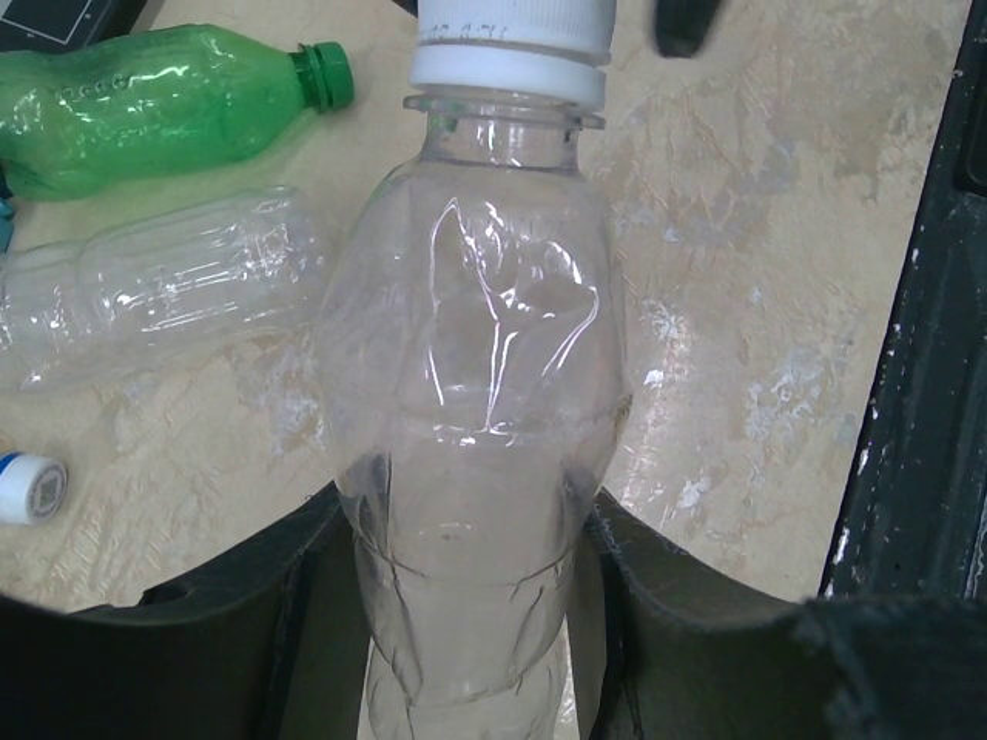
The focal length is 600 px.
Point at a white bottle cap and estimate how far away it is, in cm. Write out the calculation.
Location: (532, 47)
Edges: (418, 36), (610, 56)
Apparent size = √((610 − 418)² + (56 − 36)²) = 193 px
Physical size ≈ 2.8 cm
Depth = focal length × physical size ÷ apparent size = 600 × 2.8 ÷ 193 = 8.7 cm
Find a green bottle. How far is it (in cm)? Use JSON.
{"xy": [187, 99], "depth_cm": 26.4}
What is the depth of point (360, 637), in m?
0.12
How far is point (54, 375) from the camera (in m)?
0.27
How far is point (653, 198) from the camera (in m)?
0.32
